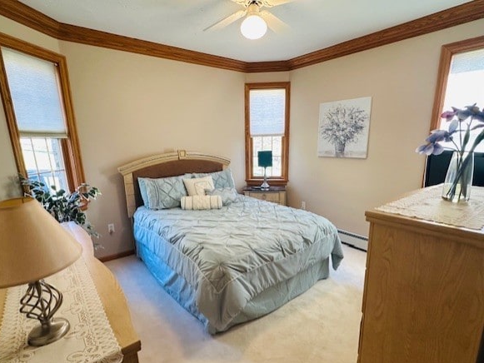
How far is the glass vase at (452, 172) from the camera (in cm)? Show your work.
Edges: (465, 152), (455, 202)
Physical size ≈ 21.7 cm
Size in the image = √((465 - 455)² + (202 - 152)²) = 51 px
Focal length ≈ 250 px
Depth = focal length · physical size / size in the image = 250 · 21.7 / 51 = 106.4 cm
